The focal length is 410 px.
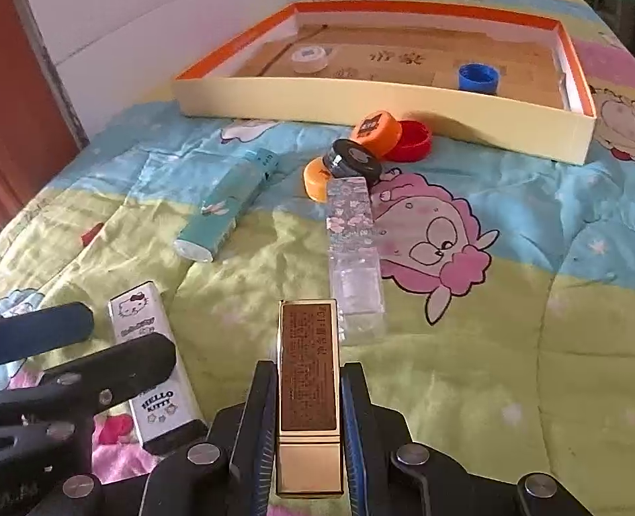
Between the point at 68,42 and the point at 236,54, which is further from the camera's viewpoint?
the point at 236,54

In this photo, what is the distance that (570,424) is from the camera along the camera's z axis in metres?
0.118

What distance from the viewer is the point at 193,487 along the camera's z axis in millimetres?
65

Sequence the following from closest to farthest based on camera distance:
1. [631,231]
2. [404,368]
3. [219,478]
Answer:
[219,478], [404,368], [631,231]

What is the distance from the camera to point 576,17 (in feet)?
1.427

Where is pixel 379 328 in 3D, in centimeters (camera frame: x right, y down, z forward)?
(2.3, 2.6, 15.2)

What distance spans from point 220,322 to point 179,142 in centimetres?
16.9

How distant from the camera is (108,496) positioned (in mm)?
63

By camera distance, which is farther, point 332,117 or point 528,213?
point 332,117

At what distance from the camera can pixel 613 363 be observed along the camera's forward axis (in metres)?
0.129

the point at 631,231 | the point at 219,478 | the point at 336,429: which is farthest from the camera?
the point at 631,231

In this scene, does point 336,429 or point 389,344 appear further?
point 389,344

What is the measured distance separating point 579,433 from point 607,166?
0.566ft

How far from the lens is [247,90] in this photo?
270mm

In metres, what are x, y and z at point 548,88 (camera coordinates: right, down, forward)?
(0.182, -0.134, 0.271)

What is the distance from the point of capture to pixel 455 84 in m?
0.283

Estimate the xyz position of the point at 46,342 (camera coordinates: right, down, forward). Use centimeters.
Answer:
(-12.0, 3.7, 15.3)

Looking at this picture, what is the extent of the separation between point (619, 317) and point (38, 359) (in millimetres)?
270

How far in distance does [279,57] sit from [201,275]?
25.6 centimetres

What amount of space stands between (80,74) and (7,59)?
78 millimetres

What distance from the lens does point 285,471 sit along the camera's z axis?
0.322 feet

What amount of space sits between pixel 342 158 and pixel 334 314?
10.3cm

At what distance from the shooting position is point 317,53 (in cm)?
32.0
